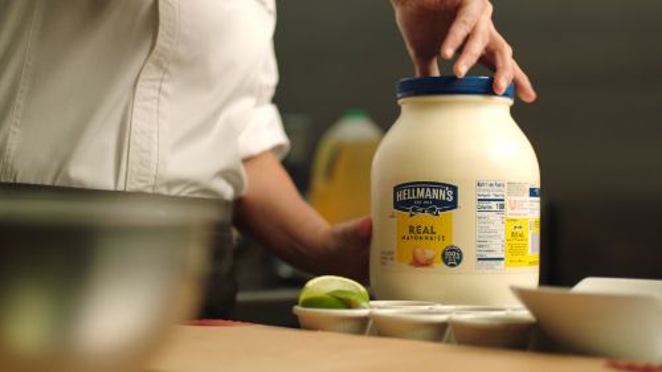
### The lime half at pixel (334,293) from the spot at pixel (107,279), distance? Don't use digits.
two feet

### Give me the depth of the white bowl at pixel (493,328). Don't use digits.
four feet

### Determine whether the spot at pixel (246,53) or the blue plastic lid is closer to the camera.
the blue plastic lid

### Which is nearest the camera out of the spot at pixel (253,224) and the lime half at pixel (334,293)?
the lime half at pixel (334,293)

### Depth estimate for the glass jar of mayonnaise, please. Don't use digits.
five feet

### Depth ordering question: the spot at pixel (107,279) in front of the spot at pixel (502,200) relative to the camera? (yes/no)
yes

